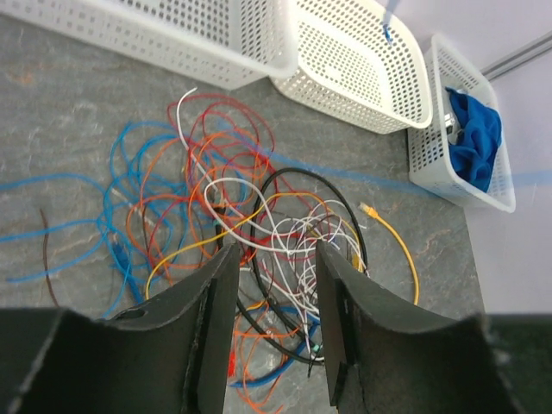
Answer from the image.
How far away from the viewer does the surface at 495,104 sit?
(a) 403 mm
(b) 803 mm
b
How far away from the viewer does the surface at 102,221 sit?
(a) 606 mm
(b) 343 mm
b
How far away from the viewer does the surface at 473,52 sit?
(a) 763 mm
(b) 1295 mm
a
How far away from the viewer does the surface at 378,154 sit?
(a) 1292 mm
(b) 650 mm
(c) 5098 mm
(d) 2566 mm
b
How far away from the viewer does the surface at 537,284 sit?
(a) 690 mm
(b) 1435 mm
a
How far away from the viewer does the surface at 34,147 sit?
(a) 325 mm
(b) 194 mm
a
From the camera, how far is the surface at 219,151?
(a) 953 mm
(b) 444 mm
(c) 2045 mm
b
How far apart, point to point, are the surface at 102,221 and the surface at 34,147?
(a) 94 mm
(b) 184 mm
a
